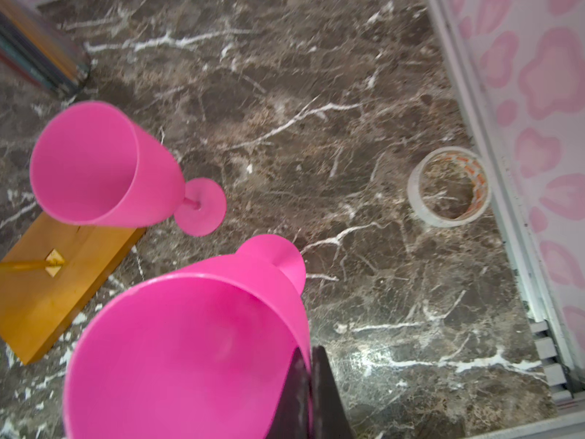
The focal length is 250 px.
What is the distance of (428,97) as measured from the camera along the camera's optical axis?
0.322 meters

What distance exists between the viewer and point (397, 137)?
321 mm

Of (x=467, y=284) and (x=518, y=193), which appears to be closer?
(x=467, y=284)

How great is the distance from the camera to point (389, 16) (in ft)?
1.129

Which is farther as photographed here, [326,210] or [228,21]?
[228,21]

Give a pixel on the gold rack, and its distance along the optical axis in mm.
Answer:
[45,296], 338 mm

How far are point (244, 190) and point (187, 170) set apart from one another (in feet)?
0.283

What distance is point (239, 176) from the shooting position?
34.4 cm

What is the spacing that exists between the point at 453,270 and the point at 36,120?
2.070ft

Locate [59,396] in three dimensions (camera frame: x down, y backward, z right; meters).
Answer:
(0.217, -0.341, -0.305)

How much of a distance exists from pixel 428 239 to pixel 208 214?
0.289 metres

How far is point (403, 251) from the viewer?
11.94 inches

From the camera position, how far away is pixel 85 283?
0.333 m

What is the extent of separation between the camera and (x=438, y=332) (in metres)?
0.287

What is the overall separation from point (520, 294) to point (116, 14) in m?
0.684

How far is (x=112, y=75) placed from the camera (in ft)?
1.287

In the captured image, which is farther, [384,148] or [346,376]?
[384,148]

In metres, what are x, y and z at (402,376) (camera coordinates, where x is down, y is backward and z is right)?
(0.178, -0.287, 0.134)
